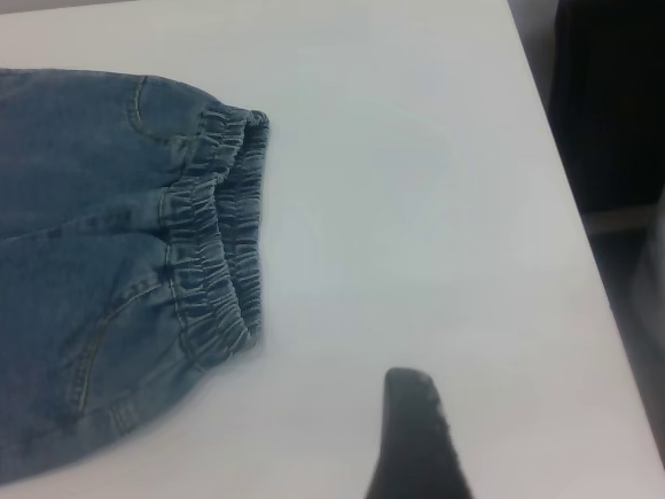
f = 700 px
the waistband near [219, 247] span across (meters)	0.065
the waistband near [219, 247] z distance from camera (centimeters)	49.1
